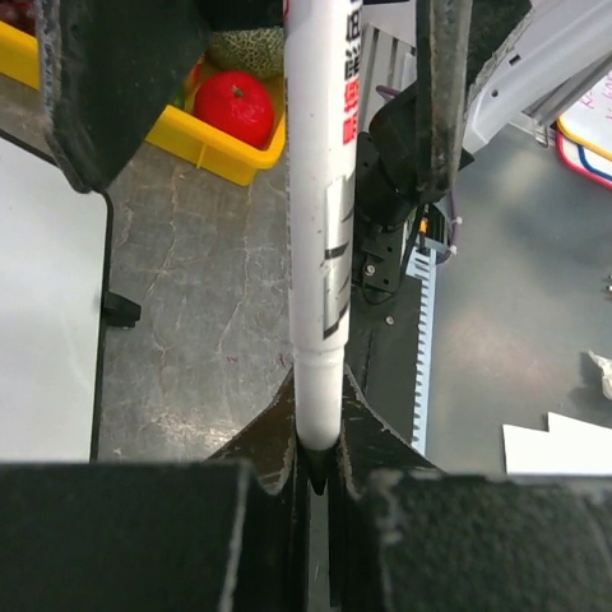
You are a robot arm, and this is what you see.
**Question:** Panning which way, right or left, would be sensible if you want the board at (10, 247) centred in the shot?
1) left
2) right
**Answer:** 1

**Question:** To centre the board at (10, 247) in the photo, should the camera be panned left or right?
1) right
2) left
**Answer:** 2

